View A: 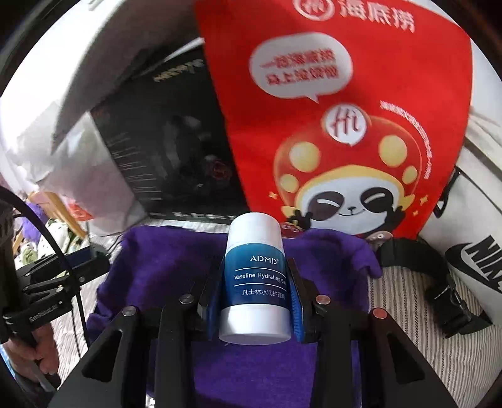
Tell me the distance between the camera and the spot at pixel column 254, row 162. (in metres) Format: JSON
{"answer_m": 0.176}
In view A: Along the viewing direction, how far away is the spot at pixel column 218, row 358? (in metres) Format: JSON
{"answer_m": 0.158}
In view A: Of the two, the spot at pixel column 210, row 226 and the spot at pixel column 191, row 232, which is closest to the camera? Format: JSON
{"answer": "spot at pixel column 191, row 232"}
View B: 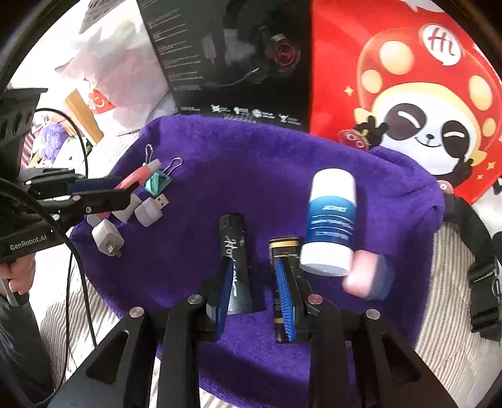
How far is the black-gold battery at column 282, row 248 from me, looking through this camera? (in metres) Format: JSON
{"answer_m": 0.138}
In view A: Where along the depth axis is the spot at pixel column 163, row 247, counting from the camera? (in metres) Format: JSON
{"answer_m": 0.257}
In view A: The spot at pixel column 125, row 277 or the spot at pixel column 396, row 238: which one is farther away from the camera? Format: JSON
{"answer": "spot at pixel column 125, row 277"}
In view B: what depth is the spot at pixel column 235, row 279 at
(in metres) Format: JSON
{"answer_m": 0.129}
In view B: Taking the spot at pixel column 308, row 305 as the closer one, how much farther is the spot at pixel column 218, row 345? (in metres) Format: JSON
{"answer_m": 0.045}
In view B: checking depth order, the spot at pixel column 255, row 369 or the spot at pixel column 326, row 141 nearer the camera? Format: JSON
{"answer": "spot at pixel column 255, row 369"}
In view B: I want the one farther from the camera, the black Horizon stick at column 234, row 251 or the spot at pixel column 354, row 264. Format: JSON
{"answer": "black Horizon stick at column 234, row 251"}
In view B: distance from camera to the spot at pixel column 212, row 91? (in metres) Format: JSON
{"answer_m": 0.208}
